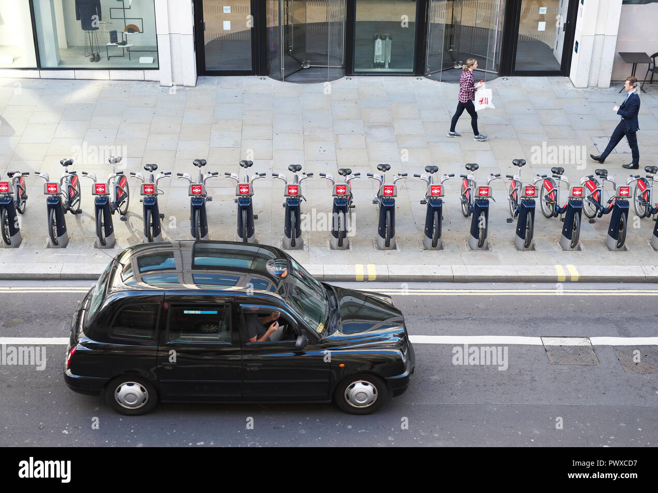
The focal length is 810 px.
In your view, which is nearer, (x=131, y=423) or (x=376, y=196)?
(x=131, y=423)

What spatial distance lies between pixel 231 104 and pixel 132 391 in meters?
10.0

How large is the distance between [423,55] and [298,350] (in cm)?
1207

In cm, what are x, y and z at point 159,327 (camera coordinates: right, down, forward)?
(-162, 78, 769)

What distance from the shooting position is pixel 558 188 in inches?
509

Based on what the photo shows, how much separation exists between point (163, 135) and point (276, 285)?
821 centimetres

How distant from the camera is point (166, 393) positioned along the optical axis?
7.89 m

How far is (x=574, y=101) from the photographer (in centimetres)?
1738

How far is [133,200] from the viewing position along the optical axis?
509 inches

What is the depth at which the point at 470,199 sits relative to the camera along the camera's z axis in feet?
41.0

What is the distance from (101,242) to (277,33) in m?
8.33

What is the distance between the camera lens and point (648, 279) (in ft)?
36.9

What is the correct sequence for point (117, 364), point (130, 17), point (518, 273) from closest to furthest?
point (117, 364)
point (518, 273)
point (130, 17)

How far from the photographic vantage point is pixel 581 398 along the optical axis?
852cm

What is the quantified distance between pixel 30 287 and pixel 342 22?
10.3 meters

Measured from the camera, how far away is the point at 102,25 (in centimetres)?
1745

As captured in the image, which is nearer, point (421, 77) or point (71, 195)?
point (71, 195)

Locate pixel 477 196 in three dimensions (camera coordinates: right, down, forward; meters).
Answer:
(2.14, -0.72, 11.66)

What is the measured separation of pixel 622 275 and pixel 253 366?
19.5 feet

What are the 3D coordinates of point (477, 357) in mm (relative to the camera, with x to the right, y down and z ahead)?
(1696, 1264, 9221)

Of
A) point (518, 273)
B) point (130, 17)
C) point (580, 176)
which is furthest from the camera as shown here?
point (130, 17)

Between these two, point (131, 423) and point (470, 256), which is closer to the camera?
point (131, 423)

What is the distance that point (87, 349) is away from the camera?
25.3 ft
